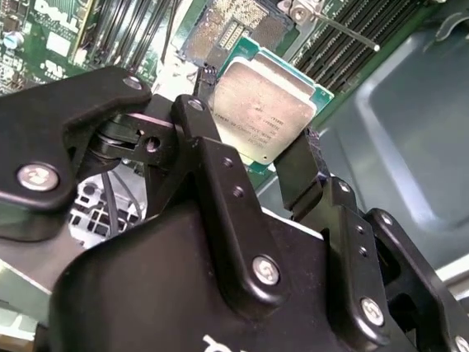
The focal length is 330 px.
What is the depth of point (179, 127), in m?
0.11
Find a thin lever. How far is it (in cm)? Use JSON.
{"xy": [344, 30], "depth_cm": 16.2}
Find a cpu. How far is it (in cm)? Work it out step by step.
Pixel: (266, 109)
Opposite edges: (218, 78), (299, 134)
Apparent size = sqrt((299 - 218)**2 + (134 - 78)**2) = 98 px
Actual size ~ 4.5 cm
Distance = focal length * actual size / apparent size = 330 * 4.5 / 98 = 15.2 cm
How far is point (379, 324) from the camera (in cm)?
7.2
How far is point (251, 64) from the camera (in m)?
0.13
